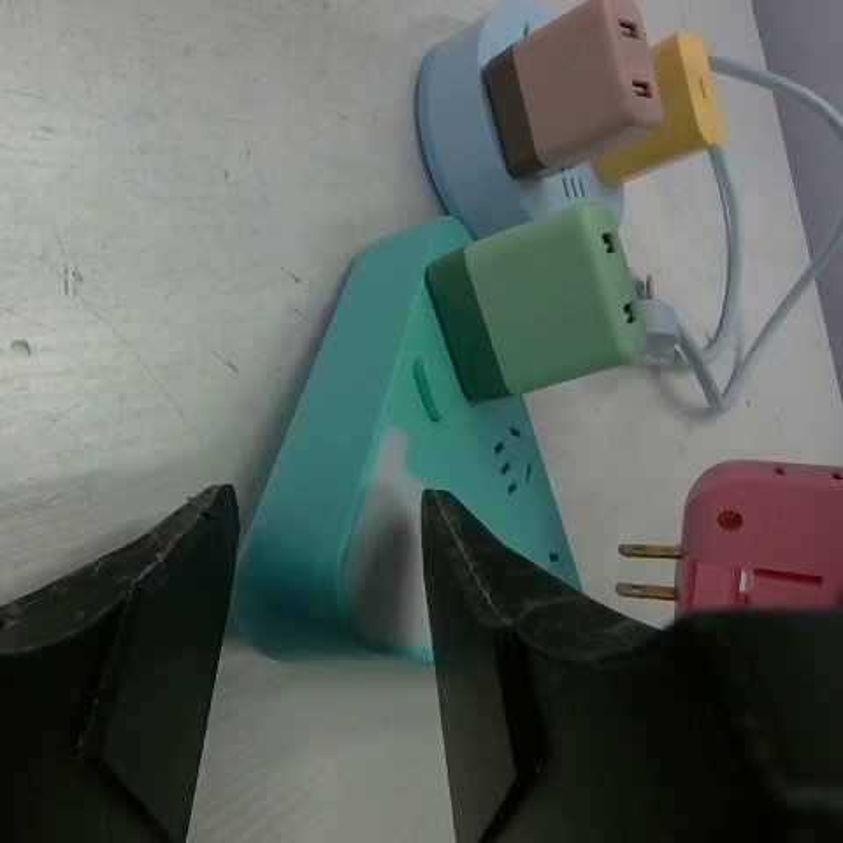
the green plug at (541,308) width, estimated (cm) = 5
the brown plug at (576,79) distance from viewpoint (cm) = 21
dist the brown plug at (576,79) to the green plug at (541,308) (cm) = 8
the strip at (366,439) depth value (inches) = 6
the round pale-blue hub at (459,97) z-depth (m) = 0.23
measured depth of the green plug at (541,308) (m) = 0.18
